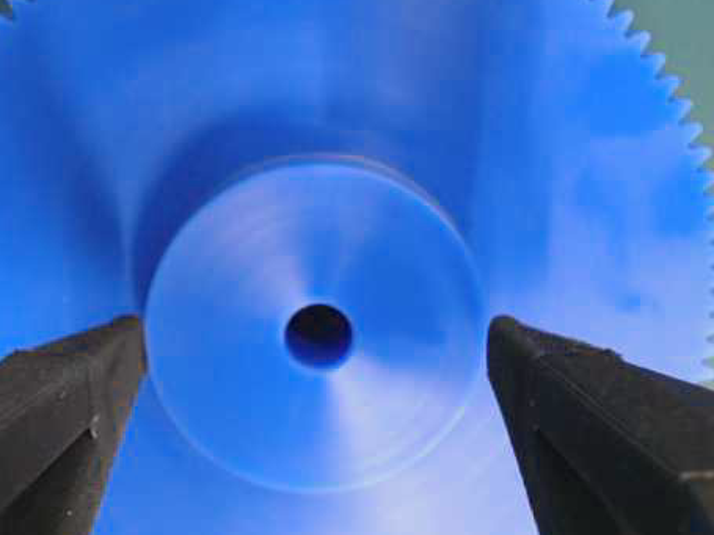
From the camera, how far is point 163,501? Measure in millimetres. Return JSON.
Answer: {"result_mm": 190}
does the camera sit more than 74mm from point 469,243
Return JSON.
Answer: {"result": true}
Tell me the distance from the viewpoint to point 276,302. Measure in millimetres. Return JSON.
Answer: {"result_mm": 172}
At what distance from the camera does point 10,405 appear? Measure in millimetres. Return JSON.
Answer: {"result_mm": 116}
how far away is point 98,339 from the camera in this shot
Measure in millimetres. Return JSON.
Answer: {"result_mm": 145}
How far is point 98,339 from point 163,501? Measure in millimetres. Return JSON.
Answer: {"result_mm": 57}
